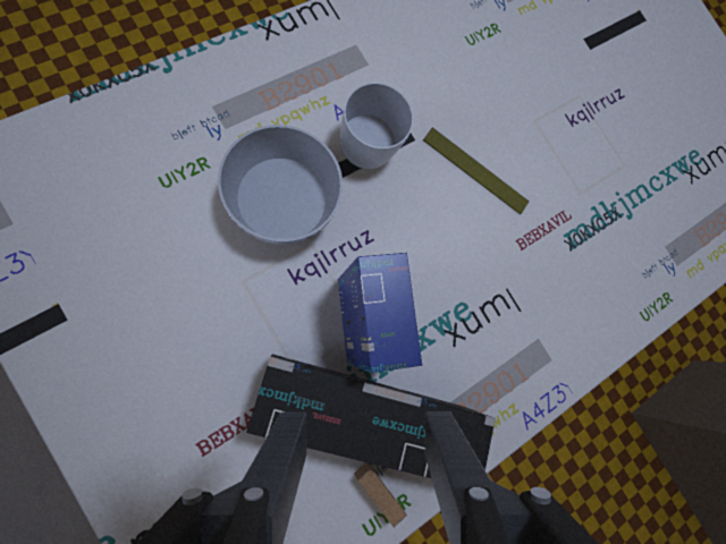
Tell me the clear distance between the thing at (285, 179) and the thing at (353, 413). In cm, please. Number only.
10.0
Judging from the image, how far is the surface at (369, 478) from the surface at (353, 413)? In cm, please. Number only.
8.2
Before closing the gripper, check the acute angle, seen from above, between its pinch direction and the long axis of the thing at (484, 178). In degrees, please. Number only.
35
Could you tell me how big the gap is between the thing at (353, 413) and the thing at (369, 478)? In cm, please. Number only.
1.3
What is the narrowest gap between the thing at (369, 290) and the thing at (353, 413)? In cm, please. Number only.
1.0
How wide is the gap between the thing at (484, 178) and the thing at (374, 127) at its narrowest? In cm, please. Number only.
3.4
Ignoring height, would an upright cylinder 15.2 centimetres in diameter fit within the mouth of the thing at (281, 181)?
No.
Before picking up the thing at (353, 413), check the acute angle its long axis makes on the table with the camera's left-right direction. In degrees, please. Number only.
16
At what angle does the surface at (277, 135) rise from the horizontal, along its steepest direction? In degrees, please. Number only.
83
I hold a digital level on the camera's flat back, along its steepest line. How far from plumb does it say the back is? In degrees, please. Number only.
76
